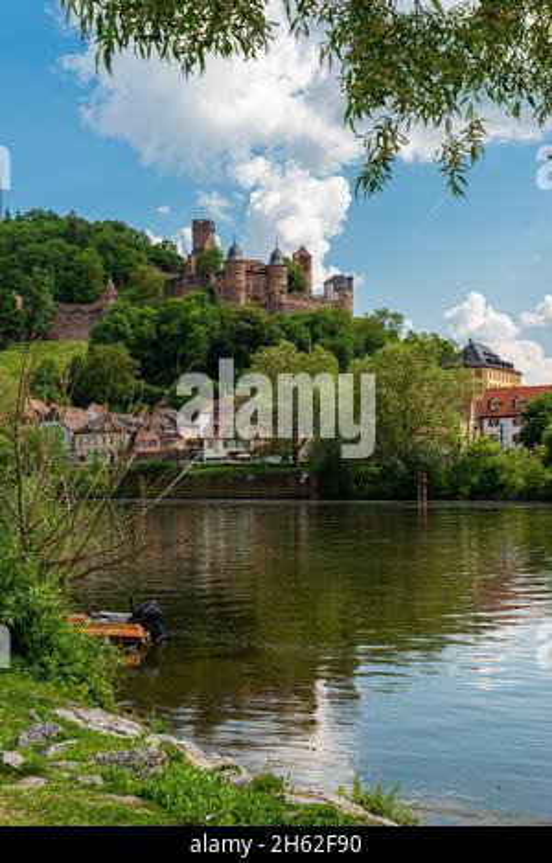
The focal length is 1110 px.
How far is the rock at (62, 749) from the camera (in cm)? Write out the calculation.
Edges: (44, 752), (77, 743)
Physical size ≈ 34.3 cm
Size in pixels = sqrt((77 - 44)^2 + (752 - 743)^2) = 34 px
Distance from the camera = focal length * physical size / size in pixels = 1110 * 34.3 / 34 = 1119.8 cm
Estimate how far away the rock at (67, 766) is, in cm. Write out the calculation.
Edges: (52, 765), (79, 767)
Physical size ≈ 25.2 cm
Size in pixels = sqrt((79 - 52)^2 + (767 - 765)^2) = 27 px
Distance from the camera = focal length * physical size / size in pixels = 1110 * 25.2 / 27 = 1036.0 cm
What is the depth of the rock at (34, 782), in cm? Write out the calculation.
Edges: (19, 782), (46, 782)
Physical size ≈ 23.3 cm
Size in pixels = 46 - 19 = 27 px
Distance from the camera = focal length * physical size / size in pixels = 1110 * 23.3 / 27 = 957.9 cm
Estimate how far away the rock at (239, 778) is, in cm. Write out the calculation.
Edges: (223, 775), (252, 775)
Physical size ≈ 28.2 cm
Size in pixels = 252 - 223 = 29 px
Distance from the camera = focal length * physical size / size in pixels = 1110 * 28.2 / 29 = 1079.4 cm
